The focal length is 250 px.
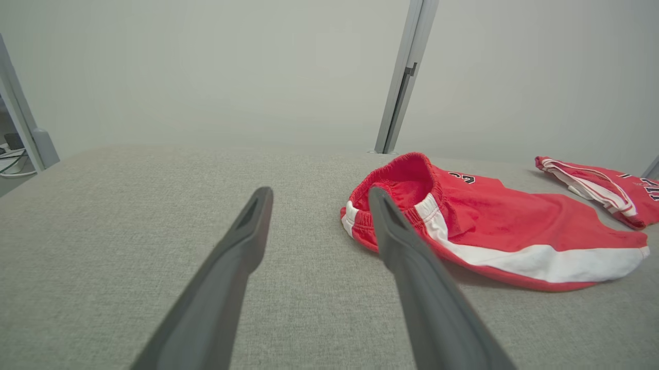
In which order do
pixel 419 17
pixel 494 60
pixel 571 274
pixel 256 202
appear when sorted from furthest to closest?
pixel 494 60 > pixel 419 17 > pixel 571 274 > pixel 256 202

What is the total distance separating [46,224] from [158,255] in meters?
0.134

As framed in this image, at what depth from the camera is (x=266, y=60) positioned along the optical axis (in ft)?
2.029

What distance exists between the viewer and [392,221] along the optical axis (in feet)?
0.271

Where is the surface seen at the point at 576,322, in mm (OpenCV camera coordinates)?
(217, 127, 207)

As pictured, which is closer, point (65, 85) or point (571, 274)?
point (571, 274)

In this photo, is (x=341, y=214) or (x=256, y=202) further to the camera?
(x=341, y=214)

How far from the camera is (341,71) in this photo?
2.118 feet

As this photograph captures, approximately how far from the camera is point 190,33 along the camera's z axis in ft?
1.885

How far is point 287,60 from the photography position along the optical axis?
62.2cm

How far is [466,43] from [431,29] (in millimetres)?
103

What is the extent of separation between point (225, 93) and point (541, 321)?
0.721 meters

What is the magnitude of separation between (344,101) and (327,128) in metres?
0.090

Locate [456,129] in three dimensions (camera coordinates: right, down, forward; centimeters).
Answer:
(39.1, -14.8, 76.2)

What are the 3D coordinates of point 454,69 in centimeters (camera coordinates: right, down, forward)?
(33.9, -29.3, 66.7)

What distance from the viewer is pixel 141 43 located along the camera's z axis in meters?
0.576

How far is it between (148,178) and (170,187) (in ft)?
0.141

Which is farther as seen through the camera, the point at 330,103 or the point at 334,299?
the point at 330,103

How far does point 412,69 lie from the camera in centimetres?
66.2

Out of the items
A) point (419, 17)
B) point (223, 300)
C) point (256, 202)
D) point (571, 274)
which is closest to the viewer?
point (223, 300)

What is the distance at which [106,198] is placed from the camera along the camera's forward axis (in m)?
0.278

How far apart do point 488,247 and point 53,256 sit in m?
0.398

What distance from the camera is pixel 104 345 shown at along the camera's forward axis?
157mm
